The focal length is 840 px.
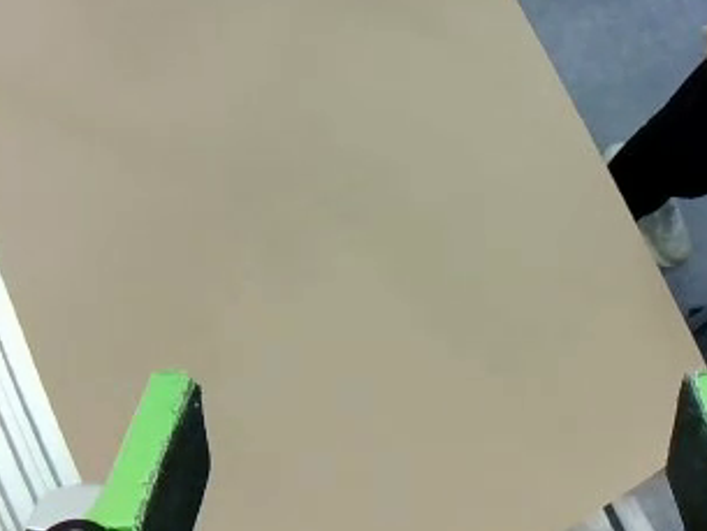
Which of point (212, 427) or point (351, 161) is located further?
point (351, 161)

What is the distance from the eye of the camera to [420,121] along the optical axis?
32.45 inches

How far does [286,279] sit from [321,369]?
8.8 centimetres

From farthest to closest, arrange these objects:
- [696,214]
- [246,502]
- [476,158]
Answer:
[696,214] > [476,158] > [246,502]

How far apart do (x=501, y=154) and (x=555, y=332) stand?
0.617 feet

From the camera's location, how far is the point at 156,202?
75.4cm

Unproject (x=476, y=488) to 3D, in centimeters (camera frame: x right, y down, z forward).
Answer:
(11.1, 20.8, 75.4)

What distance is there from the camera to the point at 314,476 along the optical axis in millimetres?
729

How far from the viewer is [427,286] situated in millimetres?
788

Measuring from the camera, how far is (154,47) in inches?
30.89

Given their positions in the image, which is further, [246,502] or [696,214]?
[696,214]

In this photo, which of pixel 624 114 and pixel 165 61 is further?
pixel 624 114

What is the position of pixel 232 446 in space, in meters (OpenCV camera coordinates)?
(-0.106, 0.159, 0.721)

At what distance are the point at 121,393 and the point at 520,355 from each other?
0.37m

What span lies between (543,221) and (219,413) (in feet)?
1.21

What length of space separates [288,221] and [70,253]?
0.20 m

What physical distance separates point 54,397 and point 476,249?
41.7cm

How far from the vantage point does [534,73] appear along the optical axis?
0.87 m

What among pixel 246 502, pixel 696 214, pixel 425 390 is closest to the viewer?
pixel 246 502

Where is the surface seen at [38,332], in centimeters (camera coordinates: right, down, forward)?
(-27.8, 6.4, 70.7)

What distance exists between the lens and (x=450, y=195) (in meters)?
0.81

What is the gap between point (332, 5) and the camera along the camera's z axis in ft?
2.73

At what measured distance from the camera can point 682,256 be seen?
1854 millimetres
